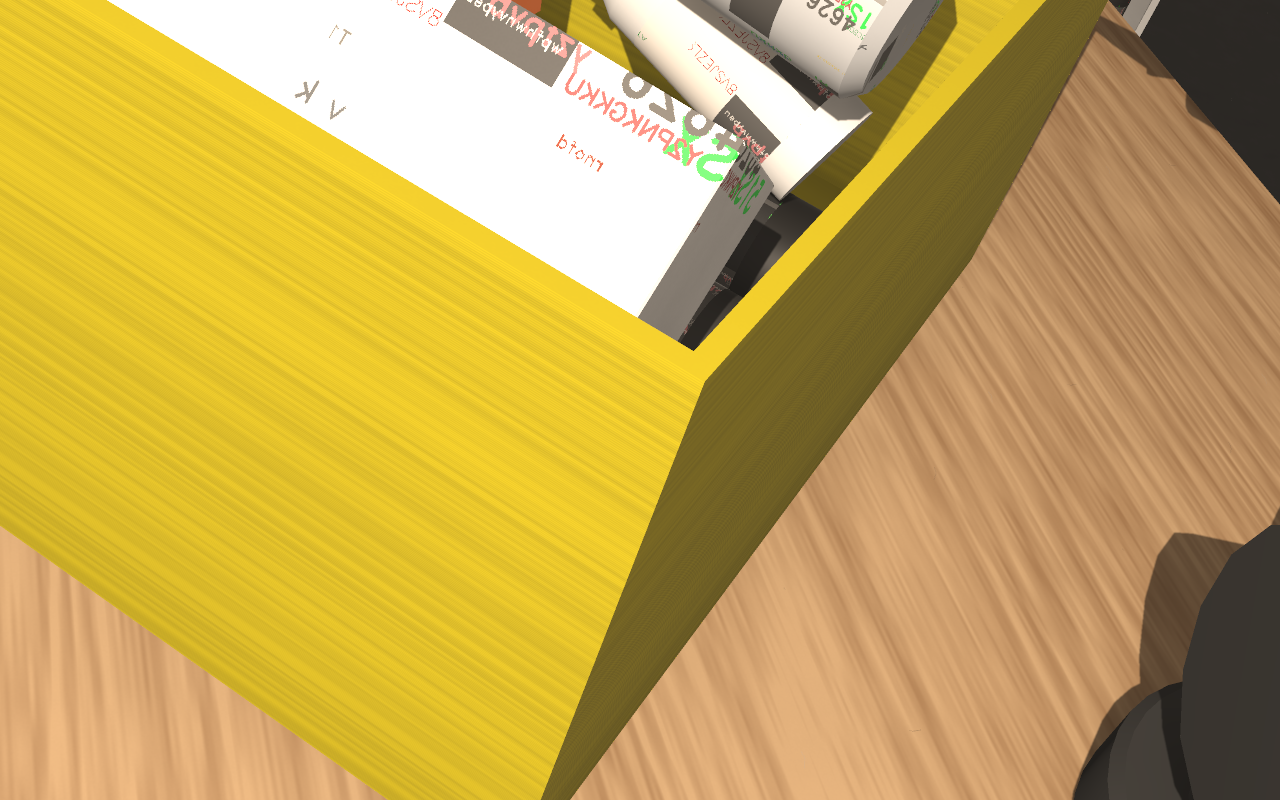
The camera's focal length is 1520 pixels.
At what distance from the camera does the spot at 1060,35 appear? 21.3 inches
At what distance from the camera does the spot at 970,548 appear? 23.6 inches
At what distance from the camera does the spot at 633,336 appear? 12.1 inches
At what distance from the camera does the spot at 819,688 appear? 21.0 inches
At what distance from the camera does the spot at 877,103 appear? 27.7 inches
